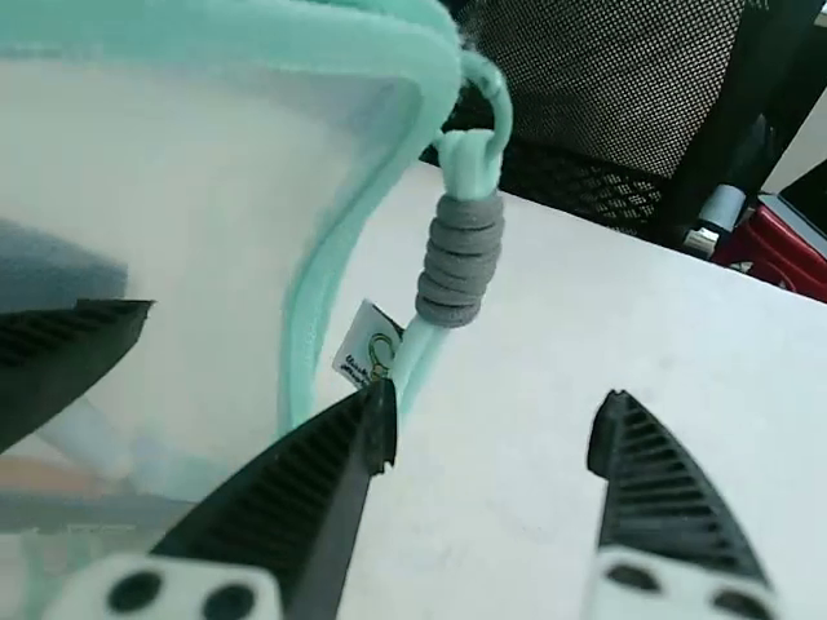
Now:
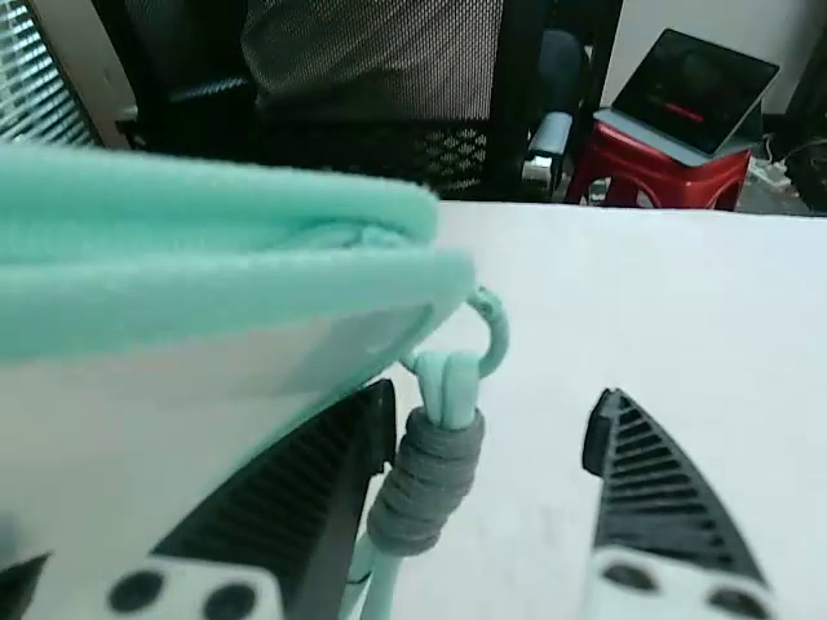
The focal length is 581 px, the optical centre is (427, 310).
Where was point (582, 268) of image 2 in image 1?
[747, 336]
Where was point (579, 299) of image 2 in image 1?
[739, 362]
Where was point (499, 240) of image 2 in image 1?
[672, 286]
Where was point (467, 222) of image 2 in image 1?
[644, 260]
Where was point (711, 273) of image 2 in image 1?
out of view
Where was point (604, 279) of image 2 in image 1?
[766, 353]
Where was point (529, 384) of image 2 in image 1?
[676, 420]
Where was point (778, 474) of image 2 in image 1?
out of view
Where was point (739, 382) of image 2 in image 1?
out of view
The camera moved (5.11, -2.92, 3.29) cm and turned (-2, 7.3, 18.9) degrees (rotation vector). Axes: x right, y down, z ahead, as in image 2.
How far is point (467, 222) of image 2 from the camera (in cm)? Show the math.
Match in image 1: (644, 260)
Lens distortion: small
With the camera's turn undone = (644, 260) rotated by (2, -7.3, -18.9) degrees = (535, 188)
Parallax in x = 535 - 467 = 68 px
Pixels from centre = 535 - 427 = 108 px
Depth = (focal length · move right - pixels from centre · move ahead) / parallax = (581 · 5.11 - 108 · 3.29) / 68 = (2968.91 - 355.32) / 68 = 2613.59 / 68 = 38.4 cm
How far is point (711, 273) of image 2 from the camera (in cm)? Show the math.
Match in image 1: out of view, so can't triangulate
Estimated depth ≈ 36.1 cm
